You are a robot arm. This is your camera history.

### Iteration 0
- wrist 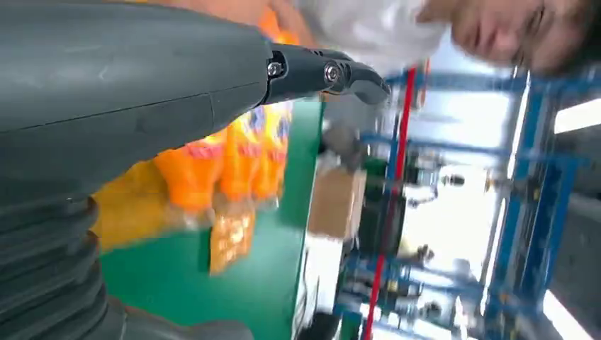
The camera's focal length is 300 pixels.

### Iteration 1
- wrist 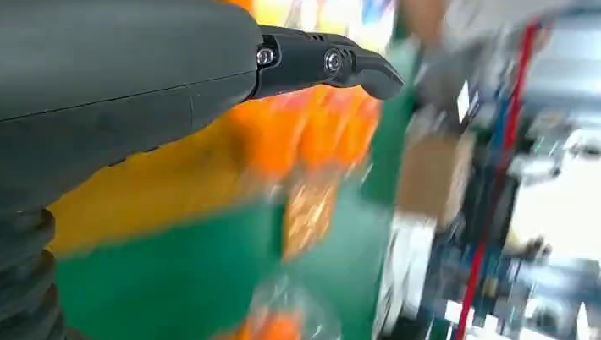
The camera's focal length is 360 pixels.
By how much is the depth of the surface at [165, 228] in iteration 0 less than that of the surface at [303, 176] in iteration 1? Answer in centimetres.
7.6 centimetres.
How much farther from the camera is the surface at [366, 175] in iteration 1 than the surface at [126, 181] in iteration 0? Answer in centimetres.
32.6 centimetres.
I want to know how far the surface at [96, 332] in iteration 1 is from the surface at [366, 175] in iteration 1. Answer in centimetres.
Approximately 48.5 centimetres.
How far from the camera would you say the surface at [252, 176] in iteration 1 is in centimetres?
Approximately 39.5 centimetres.
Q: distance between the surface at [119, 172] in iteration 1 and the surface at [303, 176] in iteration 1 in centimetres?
Approximately 24.6 centimetres.
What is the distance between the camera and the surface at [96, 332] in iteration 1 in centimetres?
Approximately 27.5 centimetres.
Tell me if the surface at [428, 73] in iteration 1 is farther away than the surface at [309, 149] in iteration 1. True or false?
True.
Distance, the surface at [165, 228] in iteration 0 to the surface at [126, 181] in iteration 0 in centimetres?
Approximately 9.2 centimetres.
